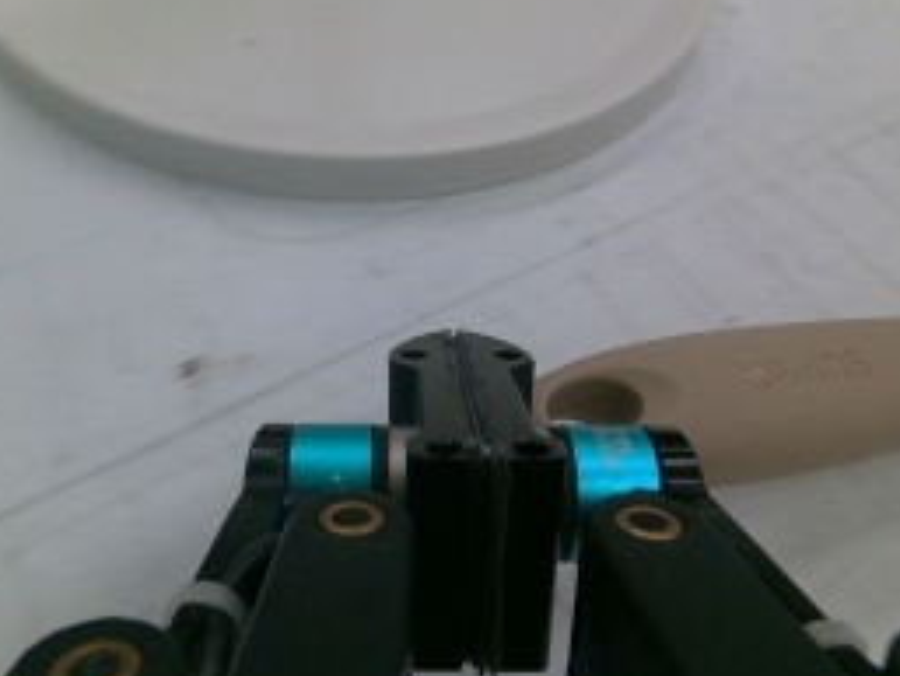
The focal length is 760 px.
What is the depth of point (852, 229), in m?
0.172
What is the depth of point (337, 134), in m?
0.163
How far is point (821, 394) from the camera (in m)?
0.108
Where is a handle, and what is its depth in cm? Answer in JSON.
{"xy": [796, 397], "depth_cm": 10.7}
